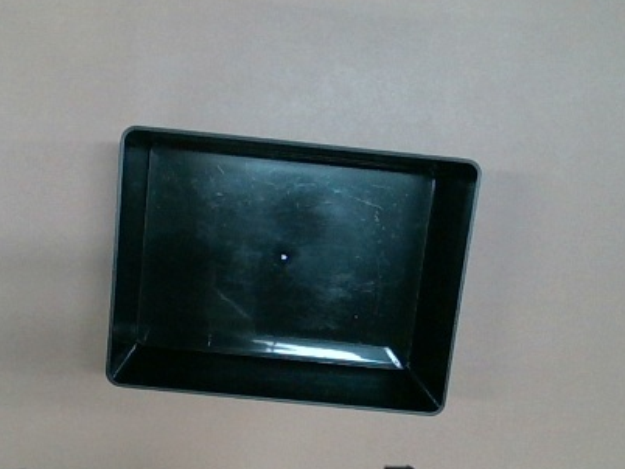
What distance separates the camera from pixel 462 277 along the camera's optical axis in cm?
56.8

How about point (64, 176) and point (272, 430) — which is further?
point (272, 430)

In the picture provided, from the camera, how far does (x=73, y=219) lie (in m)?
0.62

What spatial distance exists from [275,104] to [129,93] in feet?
0.49

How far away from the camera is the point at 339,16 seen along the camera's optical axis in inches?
24.32

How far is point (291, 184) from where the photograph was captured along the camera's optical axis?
63.3cm

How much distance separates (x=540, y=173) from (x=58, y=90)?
50.7 cm

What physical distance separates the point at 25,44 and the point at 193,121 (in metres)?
0.19

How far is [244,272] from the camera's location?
641 millimetres

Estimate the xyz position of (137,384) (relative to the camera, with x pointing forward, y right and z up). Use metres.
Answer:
(0.542, -0.163, -0.140)

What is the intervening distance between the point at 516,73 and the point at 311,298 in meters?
0.31

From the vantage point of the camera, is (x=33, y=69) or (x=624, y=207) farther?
(x=624, y=207)

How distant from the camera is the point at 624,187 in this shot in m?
0.67

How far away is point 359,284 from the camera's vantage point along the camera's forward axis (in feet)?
2.15

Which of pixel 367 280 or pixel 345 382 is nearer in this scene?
pixel 345 382

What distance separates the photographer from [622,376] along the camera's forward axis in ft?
2.27

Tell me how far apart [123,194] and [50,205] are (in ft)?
0.41

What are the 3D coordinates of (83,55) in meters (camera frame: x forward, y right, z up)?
(0.597, -0.233, 0.183)

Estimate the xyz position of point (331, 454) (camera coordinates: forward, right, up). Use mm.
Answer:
(676, 21, -249)

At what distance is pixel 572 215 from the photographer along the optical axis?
0.67 metres

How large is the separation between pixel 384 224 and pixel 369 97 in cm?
13.3
